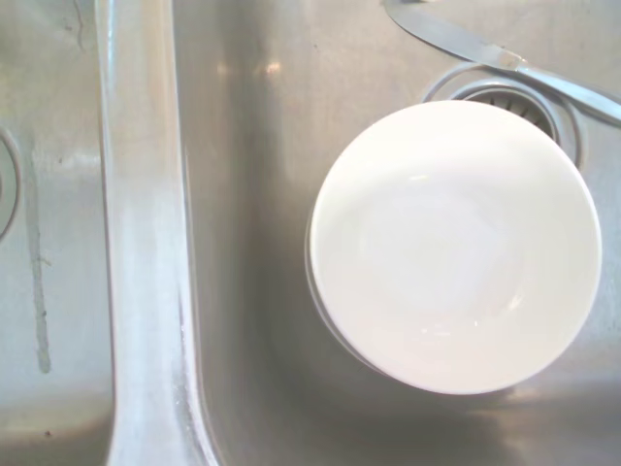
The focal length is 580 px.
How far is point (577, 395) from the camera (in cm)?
41.7
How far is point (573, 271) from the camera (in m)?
0.33
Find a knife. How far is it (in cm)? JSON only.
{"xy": [456, 41], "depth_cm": 43.0}
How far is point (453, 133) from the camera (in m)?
0.33
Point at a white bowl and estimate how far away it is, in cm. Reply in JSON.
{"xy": [456, 242], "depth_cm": 35.0}
